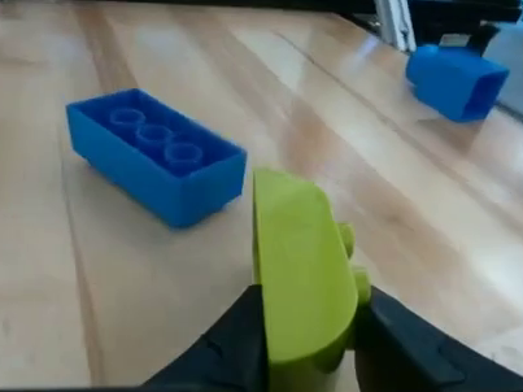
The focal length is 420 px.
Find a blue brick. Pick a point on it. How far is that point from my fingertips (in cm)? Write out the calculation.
Where the fingertips would meet: at (314, 305), depth ≈ 11.0 cm
Blue brick: at (184, 184), depth ≈ 13.5 cm
Ahead = object depth − fingertip depth = 13.5 − 11.0 = 2.5 cm
Right of the fingertips ≈ -3.9 cm
Down from the fingertips ≈ -3.4 cm
Distance = √(ahead² + right² + down²) = √(2.5² + (-3.9)² + (-3.4)²) = 5.7 cm
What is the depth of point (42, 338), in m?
0.109
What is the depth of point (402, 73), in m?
0.319
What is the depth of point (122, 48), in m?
0.271
